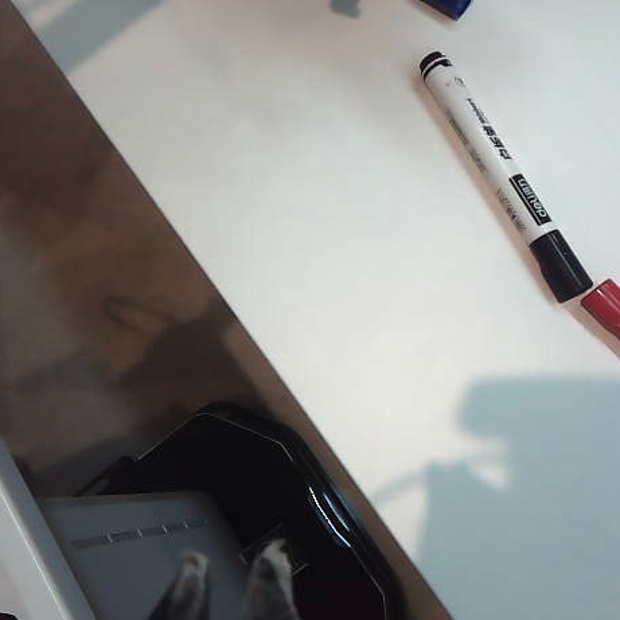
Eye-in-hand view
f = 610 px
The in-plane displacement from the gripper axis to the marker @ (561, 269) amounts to 13 cm to the right and 5 cm down.
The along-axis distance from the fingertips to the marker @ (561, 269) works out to 20 cm.
